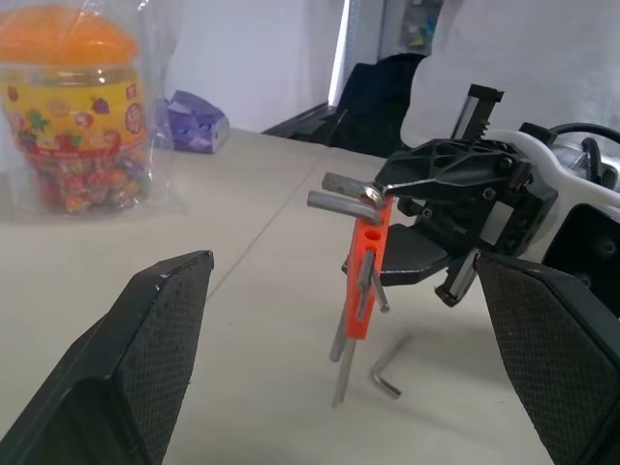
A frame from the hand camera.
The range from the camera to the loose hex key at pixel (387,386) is 28.5 centimeters.
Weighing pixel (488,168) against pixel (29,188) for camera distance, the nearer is pixel (488,168).
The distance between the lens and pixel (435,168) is 13.1 centimeters.
